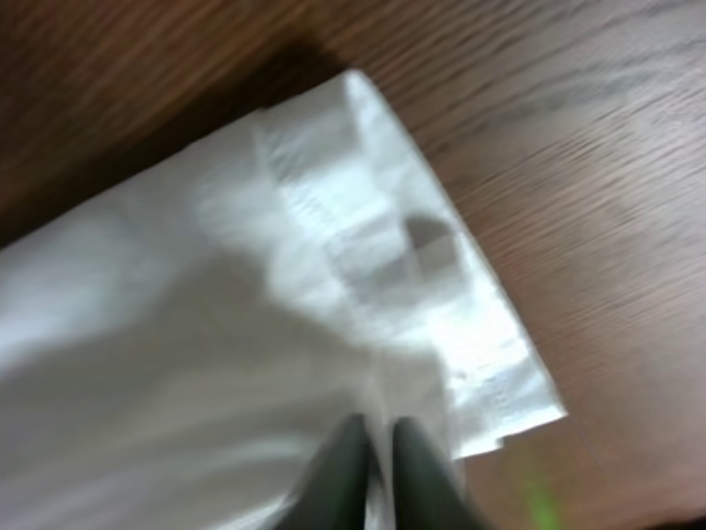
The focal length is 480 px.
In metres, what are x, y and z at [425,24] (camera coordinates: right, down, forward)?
(0.015, -0.050, 0.097)

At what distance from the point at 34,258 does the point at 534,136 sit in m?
0.130

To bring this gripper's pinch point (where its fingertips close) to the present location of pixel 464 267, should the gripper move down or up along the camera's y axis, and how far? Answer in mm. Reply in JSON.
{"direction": "up", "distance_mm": 34}

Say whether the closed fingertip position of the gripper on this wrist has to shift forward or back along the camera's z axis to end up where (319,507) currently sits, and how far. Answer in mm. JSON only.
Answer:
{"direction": "back", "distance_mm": 36}

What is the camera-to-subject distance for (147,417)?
0.167 metres

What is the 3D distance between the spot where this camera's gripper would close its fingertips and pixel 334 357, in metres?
0.060

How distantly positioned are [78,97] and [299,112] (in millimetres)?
47

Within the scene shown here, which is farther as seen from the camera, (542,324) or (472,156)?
(542,324)

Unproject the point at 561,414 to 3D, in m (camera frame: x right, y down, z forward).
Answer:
(0.087, 0.063, 0.195)

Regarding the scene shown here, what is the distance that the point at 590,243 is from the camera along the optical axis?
0.138m

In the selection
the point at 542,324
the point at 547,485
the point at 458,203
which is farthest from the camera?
the point at 547,485

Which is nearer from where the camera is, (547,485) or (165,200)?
(165,200)

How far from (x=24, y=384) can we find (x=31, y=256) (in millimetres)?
54

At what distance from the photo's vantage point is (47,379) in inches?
6.08

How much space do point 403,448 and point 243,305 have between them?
78 millimetres

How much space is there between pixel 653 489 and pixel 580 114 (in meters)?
0.246

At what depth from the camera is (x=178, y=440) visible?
0.569 ft

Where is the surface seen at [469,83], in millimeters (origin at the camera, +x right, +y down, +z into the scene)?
(26, -41, 106)

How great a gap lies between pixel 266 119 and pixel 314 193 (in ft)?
0.063

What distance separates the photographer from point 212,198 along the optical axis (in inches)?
4.53

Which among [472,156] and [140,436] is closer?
[472,156]

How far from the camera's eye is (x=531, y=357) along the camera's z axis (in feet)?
0.531

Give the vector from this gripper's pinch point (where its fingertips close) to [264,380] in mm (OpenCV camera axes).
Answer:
(-34, 4, 65)

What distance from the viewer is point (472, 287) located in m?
0.138

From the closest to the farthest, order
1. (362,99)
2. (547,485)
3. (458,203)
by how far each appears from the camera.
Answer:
(362,99) → (458,203) → (547,485)

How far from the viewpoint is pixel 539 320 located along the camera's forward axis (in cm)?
15.9

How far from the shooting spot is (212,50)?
9.9 cm
